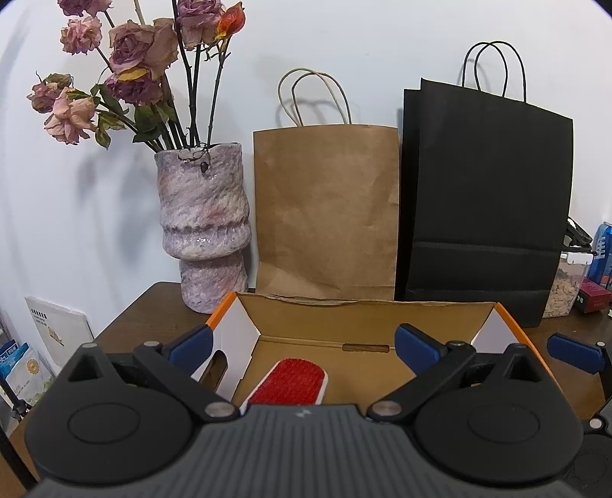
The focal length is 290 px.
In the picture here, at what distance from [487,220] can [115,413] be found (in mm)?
386

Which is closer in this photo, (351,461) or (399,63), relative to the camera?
(351,461)

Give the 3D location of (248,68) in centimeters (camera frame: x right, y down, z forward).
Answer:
(-8.8, -29.3, 37.2)

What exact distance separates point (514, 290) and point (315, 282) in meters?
0.30

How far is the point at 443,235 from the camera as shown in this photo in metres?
0.32

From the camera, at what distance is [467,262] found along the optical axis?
0.33 m

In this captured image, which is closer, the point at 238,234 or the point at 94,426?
the point at 94,426

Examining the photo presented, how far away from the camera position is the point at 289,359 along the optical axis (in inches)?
10.85

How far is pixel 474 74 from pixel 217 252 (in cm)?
48.1

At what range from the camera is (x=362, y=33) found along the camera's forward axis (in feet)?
1.09

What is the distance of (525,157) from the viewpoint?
270 millimetres

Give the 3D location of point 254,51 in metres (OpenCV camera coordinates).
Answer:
(-0.080, -0.320, 0.360)

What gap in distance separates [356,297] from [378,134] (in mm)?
219

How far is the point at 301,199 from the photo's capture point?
1.253 feet

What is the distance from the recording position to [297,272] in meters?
0.41

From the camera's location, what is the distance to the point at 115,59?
0.617 ft

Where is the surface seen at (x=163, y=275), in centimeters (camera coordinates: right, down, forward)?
(-28.6, 4.1, 52.9)

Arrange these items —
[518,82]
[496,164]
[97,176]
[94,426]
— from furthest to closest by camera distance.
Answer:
[97,176] → [518,82] → [496,164] → [94,426]

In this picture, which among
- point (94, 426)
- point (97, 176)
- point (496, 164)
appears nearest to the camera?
point (94, 426)

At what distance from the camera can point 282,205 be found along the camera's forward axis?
1.296 feet

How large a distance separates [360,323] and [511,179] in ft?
0.88

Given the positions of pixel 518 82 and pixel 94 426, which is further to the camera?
pixel 518 82

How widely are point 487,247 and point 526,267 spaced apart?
0.08 metres
